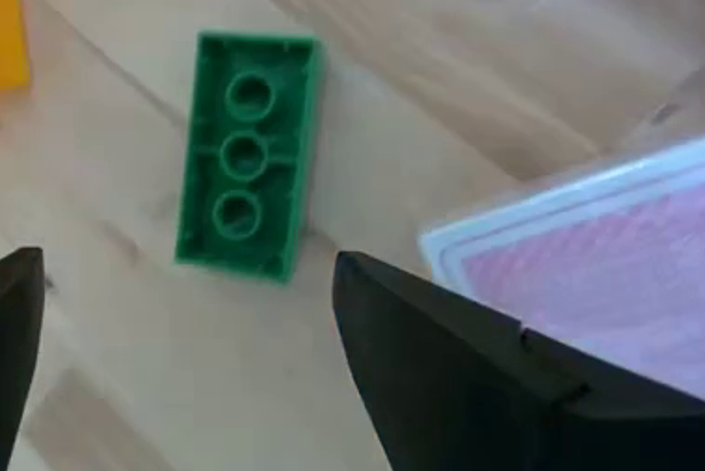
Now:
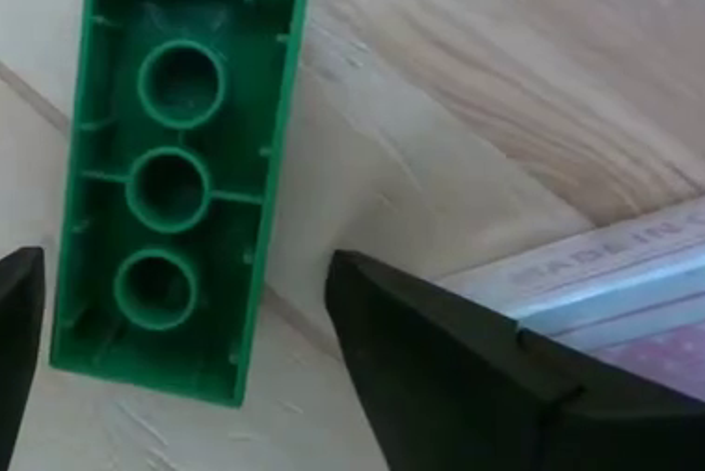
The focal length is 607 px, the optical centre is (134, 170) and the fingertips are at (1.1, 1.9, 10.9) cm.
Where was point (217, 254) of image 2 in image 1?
[271, 193]
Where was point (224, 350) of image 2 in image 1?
[275, 250]
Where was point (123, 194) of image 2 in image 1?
[218, 160]
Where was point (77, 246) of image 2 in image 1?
[191, 192]
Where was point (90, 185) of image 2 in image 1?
[198, 156]
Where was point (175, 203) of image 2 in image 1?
[248, 164]
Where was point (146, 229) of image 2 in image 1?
[231, 180]
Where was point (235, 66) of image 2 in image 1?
[280, 85]
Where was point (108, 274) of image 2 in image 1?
[209, 207]
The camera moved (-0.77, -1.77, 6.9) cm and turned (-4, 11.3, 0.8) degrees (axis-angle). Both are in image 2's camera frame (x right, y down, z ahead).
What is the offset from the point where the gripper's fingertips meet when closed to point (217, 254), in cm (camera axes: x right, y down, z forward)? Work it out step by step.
Match in image 1: (271, 193)
Lens distortion: small
Without the rotation = (271, 193) rotated by (4, -11.3, -0.8) degrees = (149, 149)
Disparity in y = 149 − 254 = -105 px
Pixels from centre = 149 − 170 = -21 px
Depth = (focal length × move down − pixels from centre × move ahead) / disparity = (607 × (-1.77) − (-21) × 6.9) / (-105) = (-1074.39 − (-144.9)) / (-105) = -929.49 / (-105) = 8.9 cm
Right of the camera = (x − centre x) × depth / focal length = (217 − 134) × 8.9 / 607 = 1.2 cm
Down from the camera = (y − centre y) × depth / focal length = (254 − 170) × 8.9 / 607 = 1.2 cm
From the fingertips = (right, down, depth) − fingertips = (1.2, 1.2, 8.9) − (1.1, 1.9, 10.9) = (0.1, -0.7, -2.0) cm
Between the fingers? maybe
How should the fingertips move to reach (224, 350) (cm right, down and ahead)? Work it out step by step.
Match in image 1: (275, 250)
Lens distortion: small
Without the rotation = (275, 250) rotated by (4, -11.3, -0.8) degrees = (153, 205)
Disparity in y = 205 − 350 = -145 px
Pixels from centre = 205 − 170 = 35 px
Depth = (focal length × move down − pixels from centre × move ahead) / disparity = (607 × (-1.77) − 35 × 6.9) / (-145) = (-1074.39 − 241.5) / (-145) = -1315.89 / (-145) = 9.1 cm
Right of the camera = (x − centre x) × depth / focal length = (224 − 134) × 9.1 / 607 = 1.3 cm
Down from the camera = (y − centre y) × depth / focal length = (350 − 170) × 9.1 / 607 = 2.7 cm
From the fingertips = (right, down, depth) − fingertips = (1.3, 2.7, 9.1) − (1.1, 1.9, 10.9) = (0.2, 0.8, -1.8) cm
Between the fingers? yes
